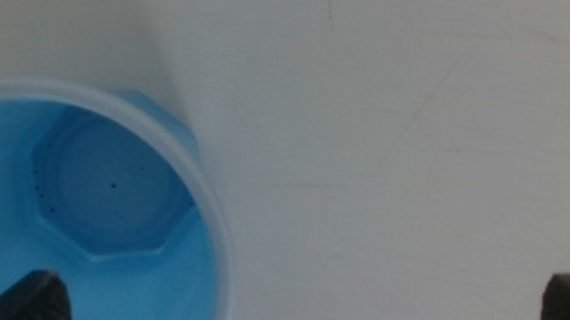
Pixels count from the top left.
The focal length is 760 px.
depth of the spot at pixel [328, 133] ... 21.0 cm.
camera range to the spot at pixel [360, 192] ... 21.4 cm.
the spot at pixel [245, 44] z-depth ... 20.3 cm.
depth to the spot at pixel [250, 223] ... 21.6 cm.
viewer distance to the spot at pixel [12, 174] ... 19.8 cm.
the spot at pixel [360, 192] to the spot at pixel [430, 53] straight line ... 4.3 cm.
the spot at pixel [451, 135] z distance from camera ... 21.1 cm.
